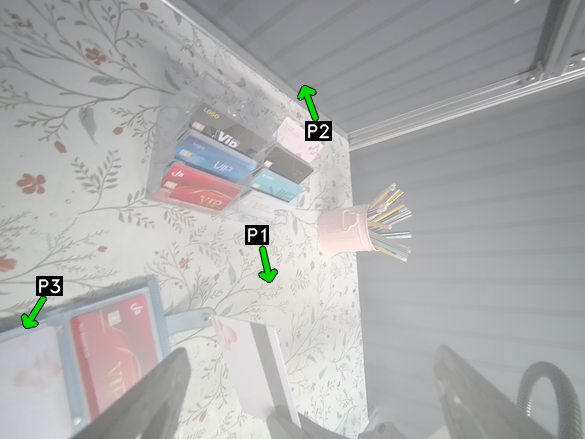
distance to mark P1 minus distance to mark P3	208 mm.
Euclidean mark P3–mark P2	545 mm.
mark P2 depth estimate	552 mm.
